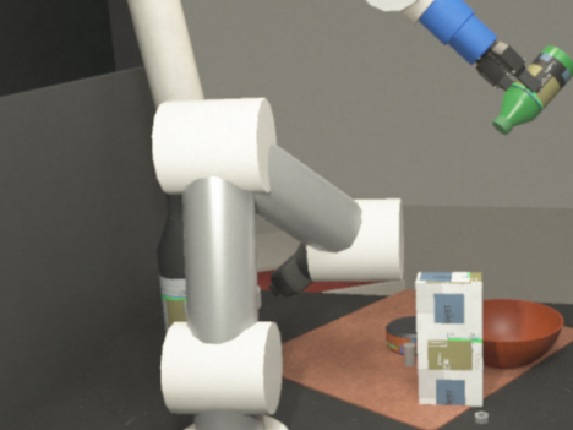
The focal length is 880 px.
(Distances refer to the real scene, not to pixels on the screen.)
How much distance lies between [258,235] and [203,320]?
1.65 metres

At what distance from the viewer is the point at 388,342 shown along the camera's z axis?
1358mm

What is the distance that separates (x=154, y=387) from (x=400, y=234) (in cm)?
43.9

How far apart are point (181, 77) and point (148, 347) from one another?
44.6cm

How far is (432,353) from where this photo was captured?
1159 millimetres

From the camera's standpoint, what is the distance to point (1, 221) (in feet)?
4.03

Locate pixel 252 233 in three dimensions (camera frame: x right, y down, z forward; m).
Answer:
(-0.038, 0.021, 1.024)

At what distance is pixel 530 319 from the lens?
134.3 cm

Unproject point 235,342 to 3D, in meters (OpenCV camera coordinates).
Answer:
(-0.057, 0.144, 1.001)

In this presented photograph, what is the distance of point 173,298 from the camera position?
51.99 inches

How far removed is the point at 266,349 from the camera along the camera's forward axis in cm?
100.0

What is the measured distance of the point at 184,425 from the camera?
46.61 inches

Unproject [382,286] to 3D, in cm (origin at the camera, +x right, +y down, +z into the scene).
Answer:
(24.0, 17.8, 219.6)

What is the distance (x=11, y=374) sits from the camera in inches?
49.26

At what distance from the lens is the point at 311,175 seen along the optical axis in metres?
1.08
